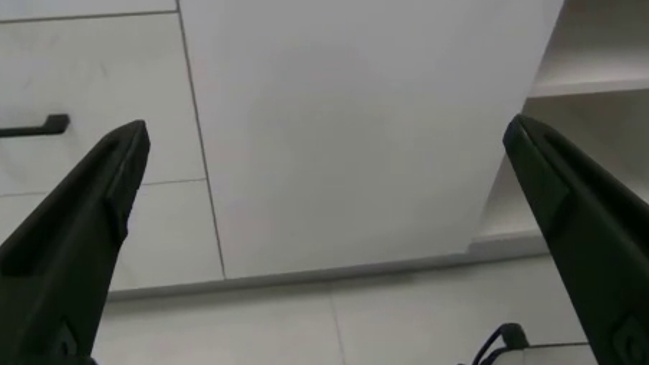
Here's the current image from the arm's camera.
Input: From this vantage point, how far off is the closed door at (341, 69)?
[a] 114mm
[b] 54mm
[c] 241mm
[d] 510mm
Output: [d] 510mm
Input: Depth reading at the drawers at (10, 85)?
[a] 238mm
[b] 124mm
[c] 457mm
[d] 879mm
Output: [c] 457mm
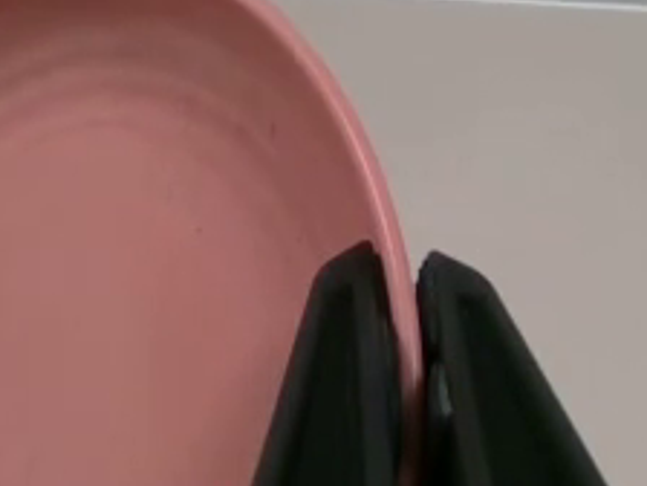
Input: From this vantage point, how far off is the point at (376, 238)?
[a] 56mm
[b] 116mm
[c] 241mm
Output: [b] 116mm
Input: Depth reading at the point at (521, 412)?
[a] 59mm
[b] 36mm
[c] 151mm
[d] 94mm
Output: [d] 94mm
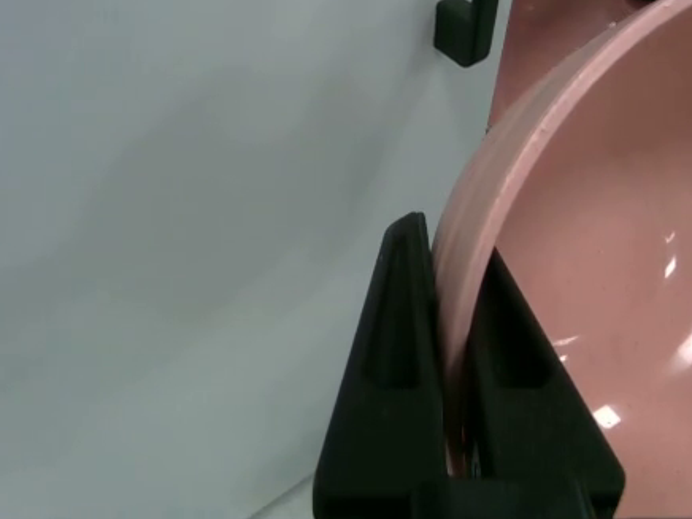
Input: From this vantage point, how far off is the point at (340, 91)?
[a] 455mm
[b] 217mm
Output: [b] 217mm
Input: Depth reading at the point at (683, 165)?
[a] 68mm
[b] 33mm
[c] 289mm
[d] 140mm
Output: [d] 140mm
